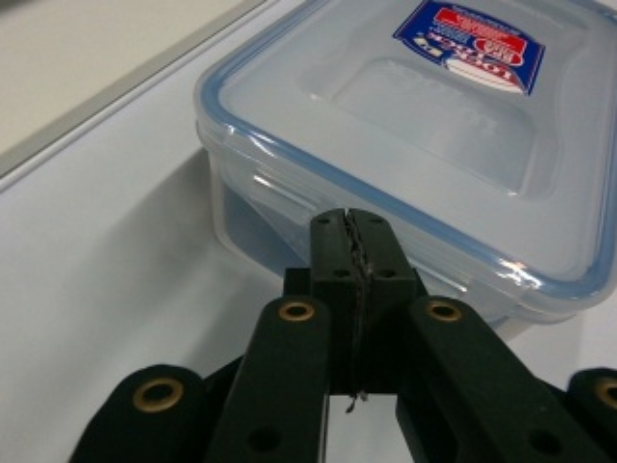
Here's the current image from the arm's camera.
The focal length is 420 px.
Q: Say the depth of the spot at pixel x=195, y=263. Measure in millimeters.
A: 161 millimeters
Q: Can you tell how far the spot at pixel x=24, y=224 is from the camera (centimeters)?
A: 15.9 centimeters
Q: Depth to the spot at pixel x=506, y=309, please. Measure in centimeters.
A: 11.4 centimeters
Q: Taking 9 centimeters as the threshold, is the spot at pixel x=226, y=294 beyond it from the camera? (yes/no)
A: yes
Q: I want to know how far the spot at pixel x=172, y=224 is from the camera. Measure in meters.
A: 0.169 meters
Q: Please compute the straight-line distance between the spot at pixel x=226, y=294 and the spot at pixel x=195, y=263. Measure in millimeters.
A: 18 millimeters
